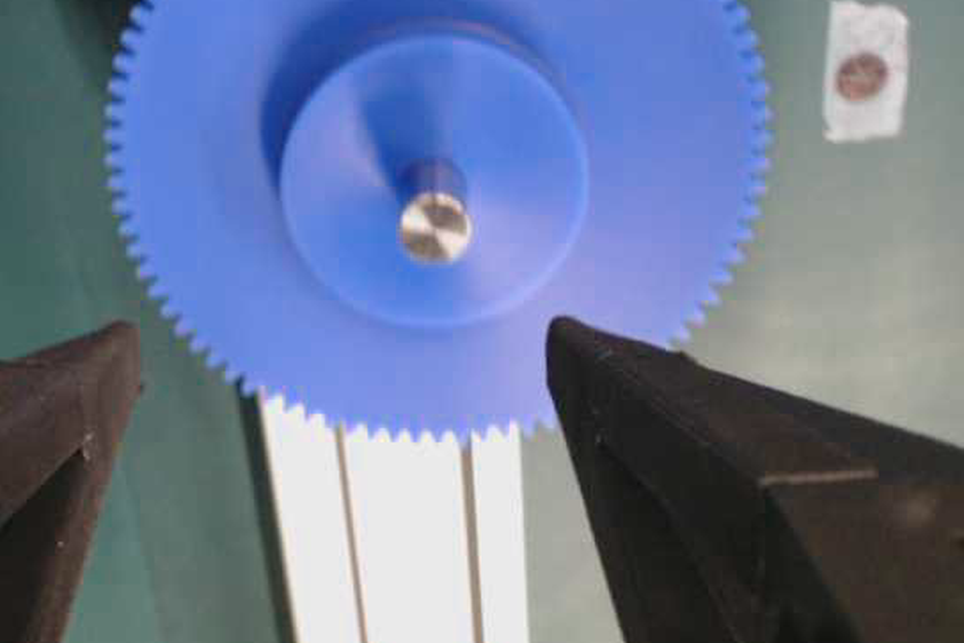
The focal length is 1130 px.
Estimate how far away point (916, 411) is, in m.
0.289
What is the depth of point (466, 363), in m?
0.224
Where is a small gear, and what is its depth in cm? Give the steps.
Pixel: (428, 114)
Edges: (109, 154), (764, 154)
Span in the image = 764 - 109 = 655 px
Actual span: about 12.0 cm
Depth = focal length * actual span / span in the image = 1130 * 12.0 / 655 = 20.7 cm
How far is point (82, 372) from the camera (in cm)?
13.8
